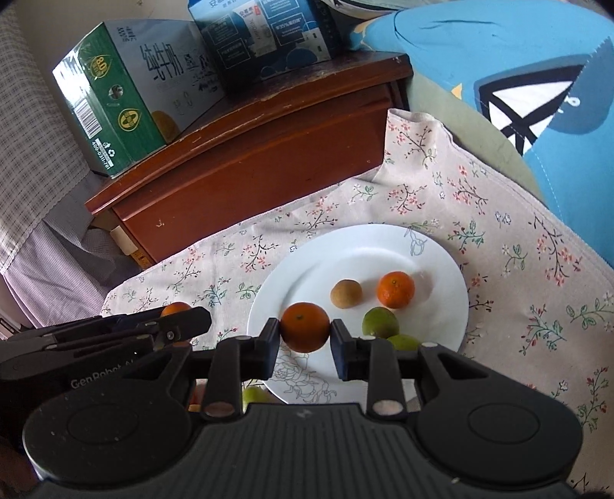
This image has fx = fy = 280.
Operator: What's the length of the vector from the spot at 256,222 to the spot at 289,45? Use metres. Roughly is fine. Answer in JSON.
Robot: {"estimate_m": 0.34}
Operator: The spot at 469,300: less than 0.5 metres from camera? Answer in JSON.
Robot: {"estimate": true}
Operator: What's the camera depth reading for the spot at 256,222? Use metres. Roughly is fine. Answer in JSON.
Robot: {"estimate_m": 0.41}
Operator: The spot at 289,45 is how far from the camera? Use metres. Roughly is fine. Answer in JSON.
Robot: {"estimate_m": 0.42}
